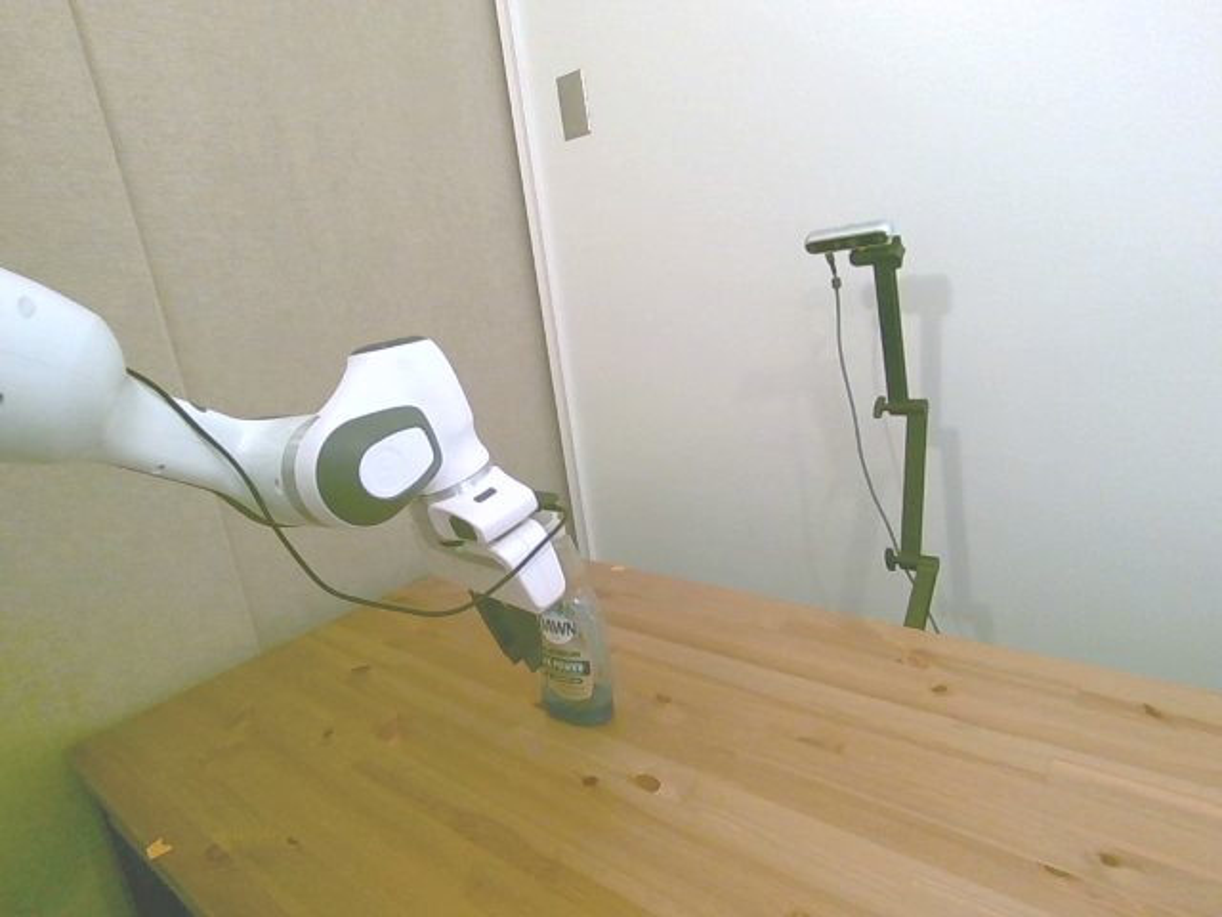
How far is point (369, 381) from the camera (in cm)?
60.5
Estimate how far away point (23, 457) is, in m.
0.432
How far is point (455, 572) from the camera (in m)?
0.749
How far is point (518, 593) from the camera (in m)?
0.665
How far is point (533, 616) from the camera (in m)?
0.729
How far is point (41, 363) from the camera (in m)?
0.409
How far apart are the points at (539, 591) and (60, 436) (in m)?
0.358
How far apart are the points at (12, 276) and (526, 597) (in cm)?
41.5
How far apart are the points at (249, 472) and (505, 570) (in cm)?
22.5
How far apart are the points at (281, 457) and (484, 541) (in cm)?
17.2
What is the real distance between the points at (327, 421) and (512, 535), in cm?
17.7
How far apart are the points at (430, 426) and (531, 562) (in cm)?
14.3
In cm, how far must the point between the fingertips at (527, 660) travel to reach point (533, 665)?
3.0
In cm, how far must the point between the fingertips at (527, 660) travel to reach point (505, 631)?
3.8
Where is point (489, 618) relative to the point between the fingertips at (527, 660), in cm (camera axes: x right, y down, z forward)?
-3.7, -4.5, -1.0
